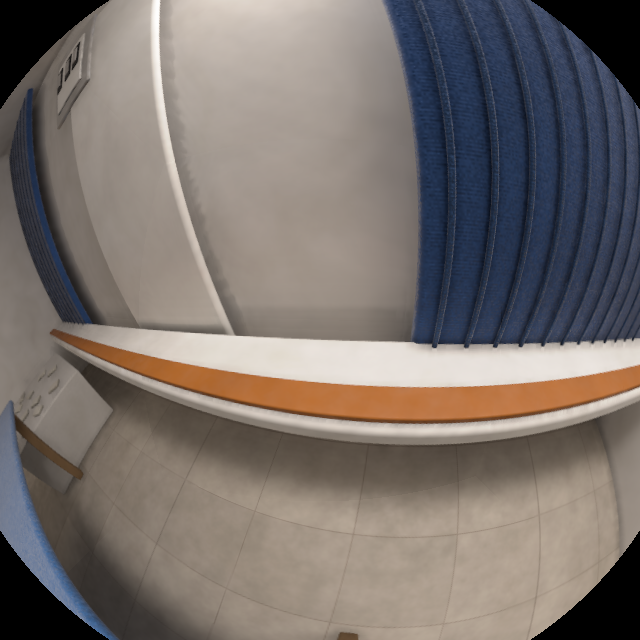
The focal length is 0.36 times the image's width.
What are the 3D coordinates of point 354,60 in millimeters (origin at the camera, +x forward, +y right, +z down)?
(283, 80, -600)

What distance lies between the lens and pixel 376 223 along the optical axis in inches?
21.29

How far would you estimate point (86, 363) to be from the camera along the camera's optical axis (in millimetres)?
1727

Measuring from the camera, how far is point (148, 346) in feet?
2.406

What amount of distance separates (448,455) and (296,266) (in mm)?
1004

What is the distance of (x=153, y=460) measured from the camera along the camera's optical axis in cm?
90.6

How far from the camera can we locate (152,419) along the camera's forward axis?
114.8cm

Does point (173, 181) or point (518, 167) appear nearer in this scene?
point (518, 167)

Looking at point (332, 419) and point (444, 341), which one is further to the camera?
point (444, 341)

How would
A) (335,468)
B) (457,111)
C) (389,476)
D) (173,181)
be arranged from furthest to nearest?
(335,468)
(389,476)
(173,181)
(457,111)

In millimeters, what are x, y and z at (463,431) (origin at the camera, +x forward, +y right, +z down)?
(349, 277, 215)

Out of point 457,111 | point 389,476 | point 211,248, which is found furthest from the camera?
point 389,476

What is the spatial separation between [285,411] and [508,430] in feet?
1.553

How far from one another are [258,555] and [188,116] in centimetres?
155.1

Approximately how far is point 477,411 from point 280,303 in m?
0.648

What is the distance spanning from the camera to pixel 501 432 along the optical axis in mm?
326

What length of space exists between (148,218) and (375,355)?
807 millimetres

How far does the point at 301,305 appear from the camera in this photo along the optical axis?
2.473ft

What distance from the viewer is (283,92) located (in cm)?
36.4

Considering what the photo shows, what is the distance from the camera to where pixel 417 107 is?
25.1 cm

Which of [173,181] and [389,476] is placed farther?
[389,476]

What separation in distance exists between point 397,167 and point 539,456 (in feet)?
4.413

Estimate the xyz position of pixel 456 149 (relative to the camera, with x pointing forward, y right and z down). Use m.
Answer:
(0.277, 0.240, -0.299)
